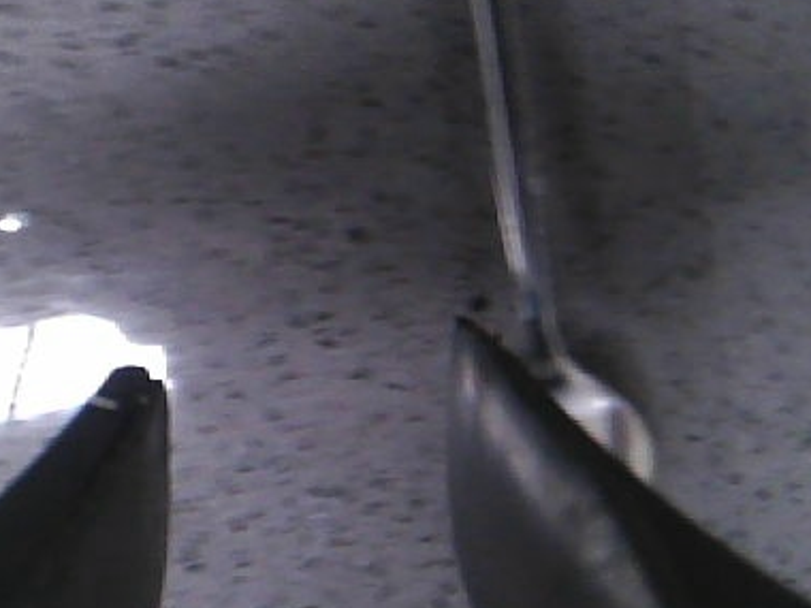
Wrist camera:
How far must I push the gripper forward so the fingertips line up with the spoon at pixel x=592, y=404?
Something like 72 mm.

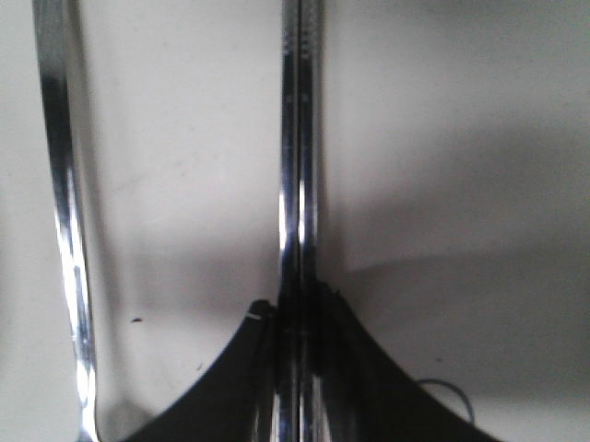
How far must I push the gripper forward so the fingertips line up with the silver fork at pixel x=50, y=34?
Something like 28 mm.

